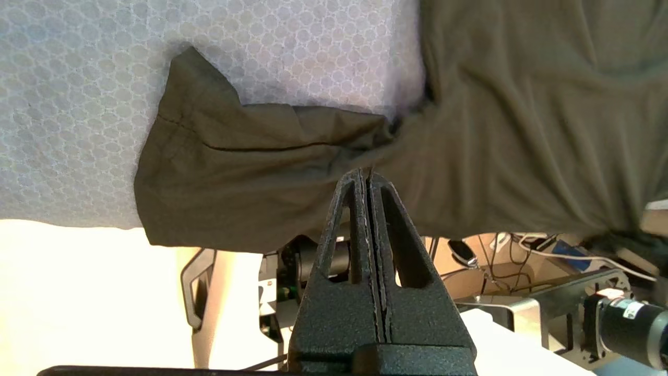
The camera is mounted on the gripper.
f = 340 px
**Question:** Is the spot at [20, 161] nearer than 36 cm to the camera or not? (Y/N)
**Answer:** Y

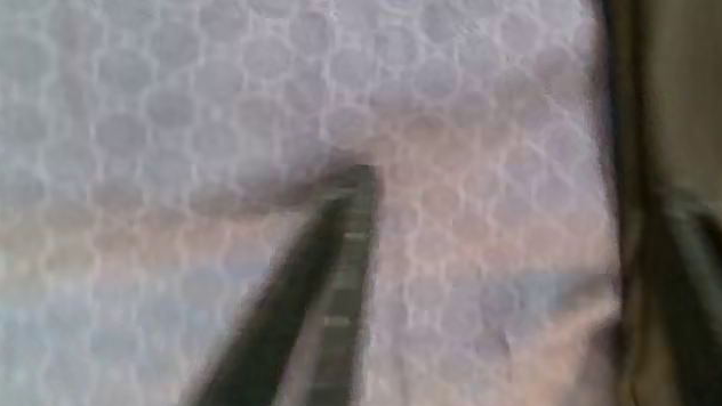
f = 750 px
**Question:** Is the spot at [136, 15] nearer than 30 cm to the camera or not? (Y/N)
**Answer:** Y

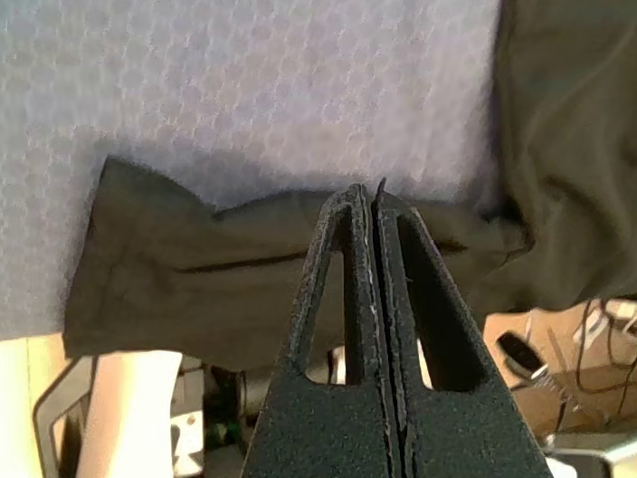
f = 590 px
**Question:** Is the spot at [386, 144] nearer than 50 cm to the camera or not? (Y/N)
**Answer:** Y

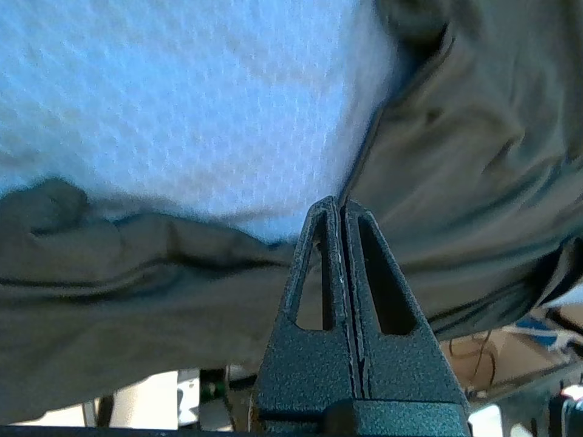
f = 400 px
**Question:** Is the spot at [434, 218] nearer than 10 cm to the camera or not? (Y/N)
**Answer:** N

